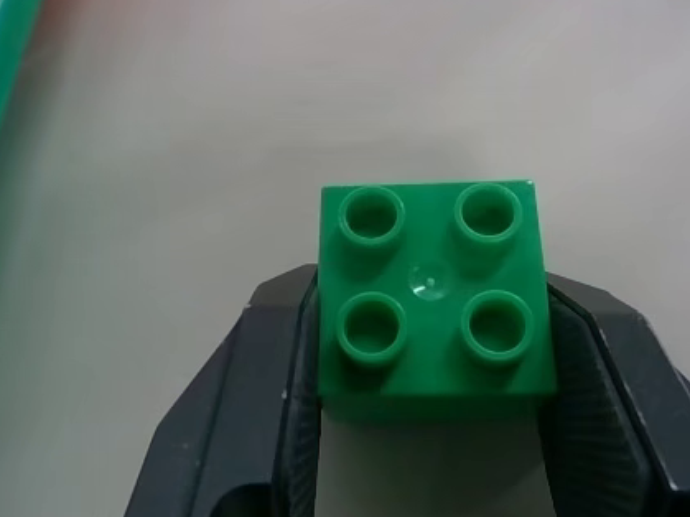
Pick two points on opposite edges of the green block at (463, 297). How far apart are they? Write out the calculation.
Physical size: about 2.9 cm
Edges: (321, 302), (548, 295)
Apparent size = sqrt((548 - 321)^2 + (302 - 295)^2) = 227 px
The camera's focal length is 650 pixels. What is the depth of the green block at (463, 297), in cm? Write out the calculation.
Distance from the camera = focal length * physical size / apparent size = 650 * 2.9 / 227 = 8.3 cm
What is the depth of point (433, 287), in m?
0.083
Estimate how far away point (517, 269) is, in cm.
8.3
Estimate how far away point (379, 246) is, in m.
0.083
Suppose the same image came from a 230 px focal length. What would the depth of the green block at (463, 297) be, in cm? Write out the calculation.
Distance from the camera = focal length * physical size / apparent size = 230 * 2.9 / 227 = 2.9 cm
